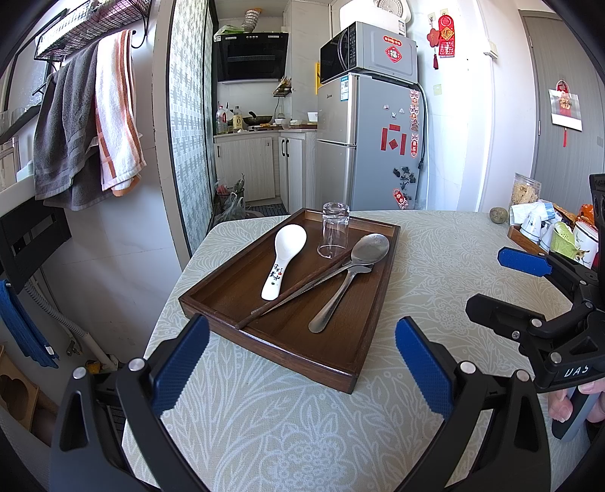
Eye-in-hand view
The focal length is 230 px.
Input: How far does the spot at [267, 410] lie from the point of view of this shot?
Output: 5.6 in
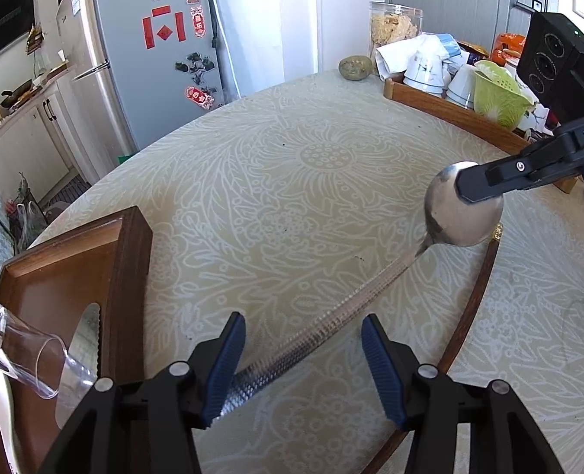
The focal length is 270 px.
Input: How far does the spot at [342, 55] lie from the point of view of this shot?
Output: 34.2 in
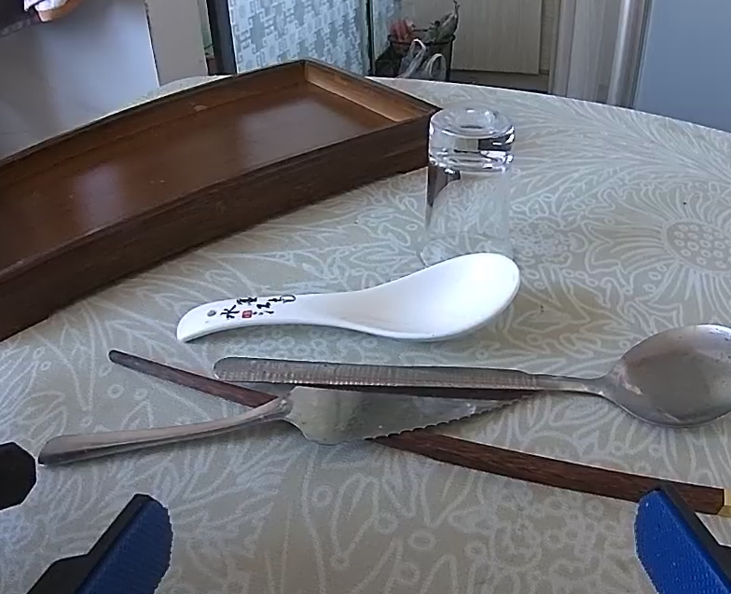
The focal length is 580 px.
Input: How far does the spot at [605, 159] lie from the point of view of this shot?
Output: 13.2 in
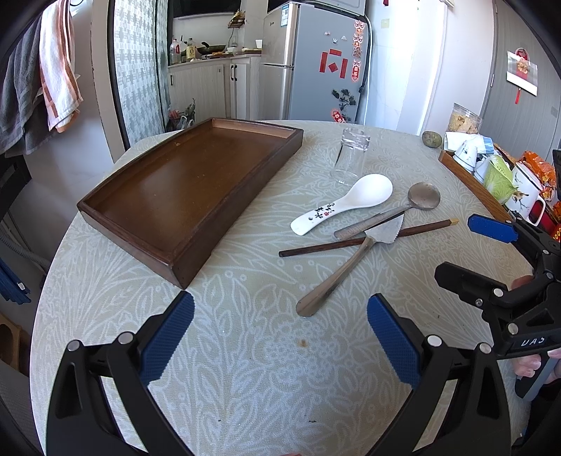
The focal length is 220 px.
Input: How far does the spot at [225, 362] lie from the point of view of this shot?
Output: 4.4 in
